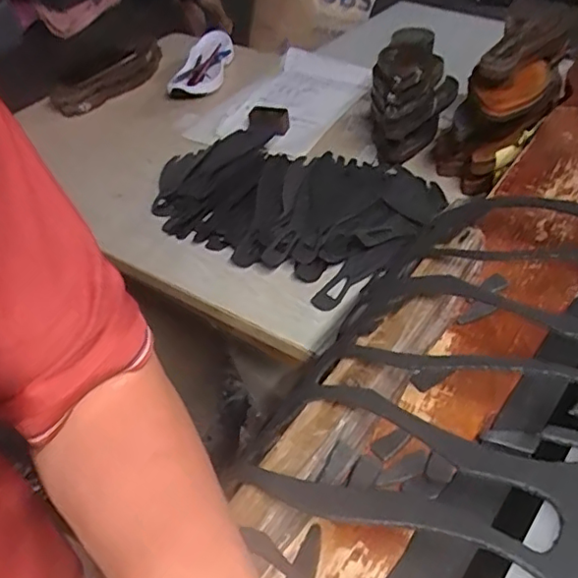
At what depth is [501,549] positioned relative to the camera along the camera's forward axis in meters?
0.292

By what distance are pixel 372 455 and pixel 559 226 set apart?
0.923 feet

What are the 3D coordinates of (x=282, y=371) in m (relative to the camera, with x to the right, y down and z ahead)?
(-0.013, 0.162, 1.191)

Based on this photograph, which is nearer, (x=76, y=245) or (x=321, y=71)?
(x=76, y=245)

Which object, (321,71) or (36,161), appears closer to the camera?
(36,161)

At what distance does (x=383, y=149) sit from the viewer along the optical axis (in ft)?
3.252

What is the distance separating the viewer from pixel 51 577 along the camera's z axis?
347 millimetres

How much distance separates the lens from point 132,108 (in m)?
1.222

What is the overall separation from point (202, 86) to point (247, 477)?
1014 millimetres

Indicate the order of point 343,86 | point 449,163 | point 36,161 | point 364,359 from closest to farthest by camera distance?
point 36,161 → point 364,359 → point 449,163 → point 343,86

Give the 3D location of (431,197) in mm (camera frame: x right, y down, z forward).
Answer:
(211, -136, 896)

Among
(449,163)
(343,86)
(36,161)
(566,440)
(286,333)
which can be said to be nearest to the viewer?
(36,161)

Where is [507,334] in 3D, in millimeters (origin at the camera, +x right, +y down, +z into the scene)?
(165, 35, 457)

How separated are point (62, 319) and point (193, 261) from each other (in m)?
0.553

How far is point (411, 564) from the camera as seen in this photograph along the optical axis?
33.9 cm

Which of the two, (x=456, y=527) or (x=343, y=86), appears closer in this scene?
(x=456, y=527)

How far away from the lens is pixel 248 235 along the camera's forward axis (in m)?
0.844

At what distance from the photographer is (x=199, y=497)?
11.88 inches

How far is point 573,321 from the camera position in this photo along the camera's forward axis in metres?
0.388

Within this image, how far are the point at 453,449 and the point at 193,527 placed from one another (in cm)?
14.9

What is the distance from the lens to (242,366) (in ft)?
4.030

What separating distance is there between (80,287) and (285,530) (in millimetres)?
187

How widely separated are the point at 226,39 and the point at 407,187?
64.6 centimetres
